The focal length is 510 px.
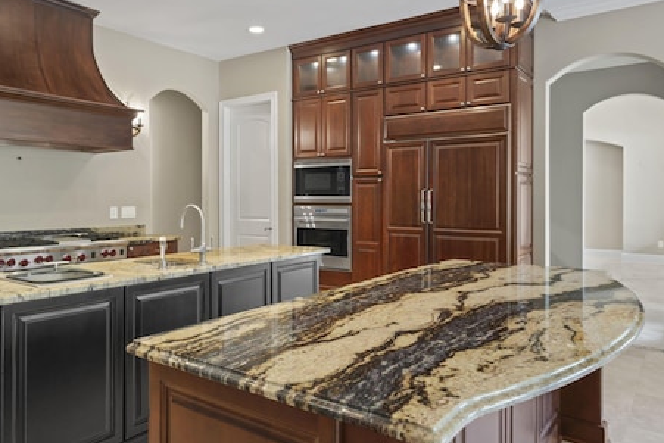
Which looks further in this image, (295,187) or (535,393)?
(295,187)

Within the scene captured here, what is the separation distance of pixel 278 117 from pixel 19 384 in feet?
14.0

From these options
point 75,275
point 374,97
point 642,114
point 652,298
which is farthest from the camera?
point 642,114

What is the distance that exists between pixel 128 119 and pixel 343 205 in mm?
2327

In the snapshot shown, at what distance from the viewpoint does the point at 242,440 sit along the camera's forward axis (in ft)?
4.08

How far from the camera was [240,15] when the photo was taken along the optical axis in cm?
470

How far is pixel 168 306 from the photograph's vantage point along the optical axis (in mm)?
2613

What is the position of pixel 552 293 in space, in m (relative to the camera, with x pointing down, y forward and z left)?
(0.30, 2.20, -0.91)

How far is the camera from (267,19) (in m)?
4.85

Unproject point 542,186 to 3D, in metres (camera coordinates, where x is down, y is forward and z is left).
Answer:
(-0.33, 4.83, -1.91)

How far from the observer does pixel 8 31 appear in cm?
379

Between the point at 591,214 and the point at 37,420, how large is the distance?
1227 centimetres

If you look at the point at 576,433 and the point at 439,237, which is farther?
the point at 439,237

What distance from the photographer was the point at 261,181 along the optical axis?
606 centimetres

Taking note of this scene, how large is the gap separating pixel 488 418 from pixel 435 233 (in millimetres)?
3341

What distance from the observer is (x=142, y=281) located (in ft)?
7.99

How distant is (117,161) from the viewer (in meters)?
5.03

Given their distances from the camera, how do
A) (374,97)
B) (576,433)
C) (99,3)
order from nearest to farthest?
(576,433)
(99,3)
(374,97)

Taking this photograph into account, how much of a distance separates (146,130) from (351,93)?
222 centimetres

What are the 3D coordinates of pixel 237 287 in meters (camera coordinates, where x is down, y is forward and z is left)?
(0.40, 3.08, 0.58)

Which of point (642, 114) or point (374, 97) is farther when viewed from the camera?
point (642, 114)

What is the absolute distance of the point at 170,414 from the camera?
1385 mm

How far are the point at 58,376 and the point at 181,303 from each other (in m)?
0.70
